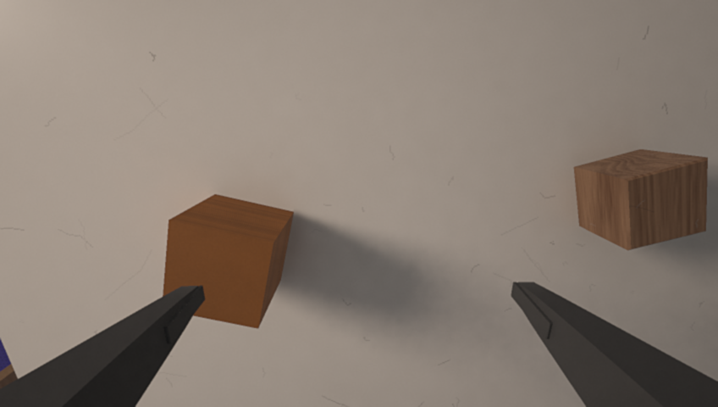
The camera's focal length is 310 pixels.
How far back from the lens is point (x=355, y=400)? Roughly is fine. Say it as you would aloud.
One hundred ninety-seven millimetres

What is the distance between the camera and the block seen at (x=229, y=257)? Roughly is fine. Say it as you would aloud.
One hundred twenty-five millimetres

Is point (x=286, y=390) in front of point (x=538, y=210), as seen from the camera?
Nope

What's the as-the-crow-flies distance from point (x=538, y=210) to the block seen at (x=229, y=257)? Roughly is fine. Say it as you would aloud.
One hundred fifty-one millimetres

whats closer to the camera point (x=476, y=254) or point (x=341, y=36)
Point (x=341, y=36)

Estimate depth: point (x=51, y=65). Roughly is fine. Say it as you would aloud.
One hundred forty-four millimetres

